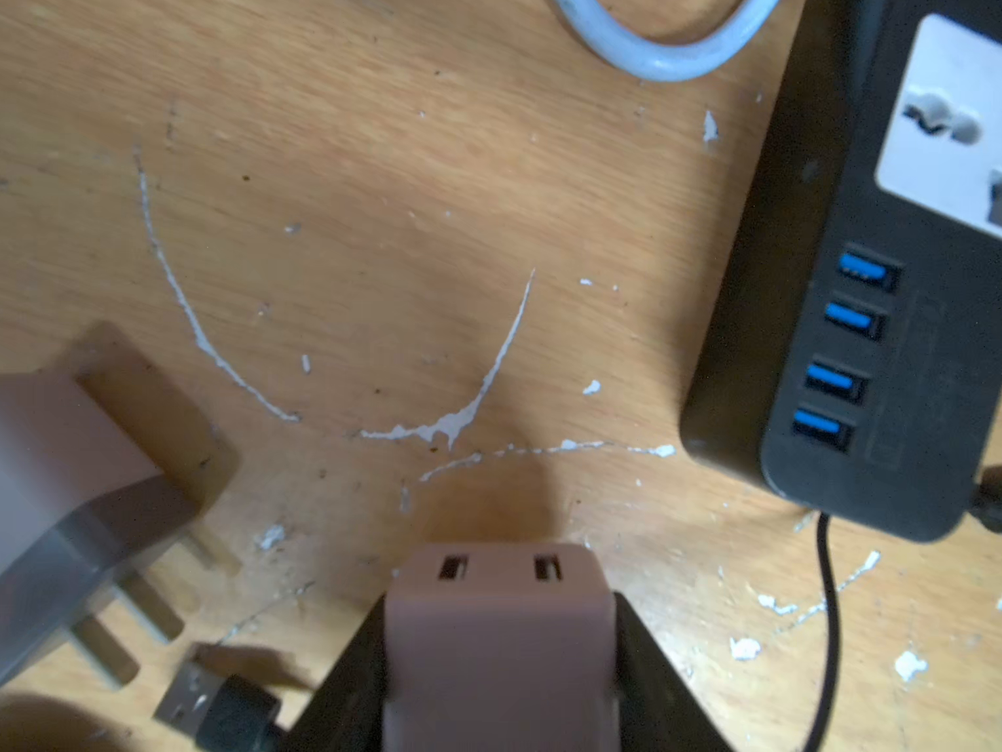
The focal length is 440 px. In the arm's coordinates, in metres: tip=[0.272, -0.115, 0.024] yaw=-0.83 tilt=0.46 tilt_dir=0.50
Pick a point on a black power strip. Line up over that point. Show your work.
Black power strip: at (942, 65)
Spot straight below the gripper: (493, 613)
Gap right in the picture: about 0.087 m
Gap up in the picture: about 0.105 m
Picture right, in the arm's axes = (cos(yaw), sin(yaw)) = (cos(-0.83), sin(-0.83)) = (0.675, -0.738)
Picture up, in the arm's axes = (-sin(yaw), cos(yaw)) = (0.738, 0.675)
Move = gap right * picture right + gap up * picture up = 0.087 * (0.675, -0.738) + 0.105 * (0.738, 0.675) = (0.136, 0.007) m
Target = tip + move = (0.272, -0.115) + (0.136, 0.007) = (0.408, -0.108) m
Length of the move = sqrt(0.136^2 + 0.007^2) = 0.136 m
Already lined up (within 0.02 m)? 0.136 >= 0.02, so no
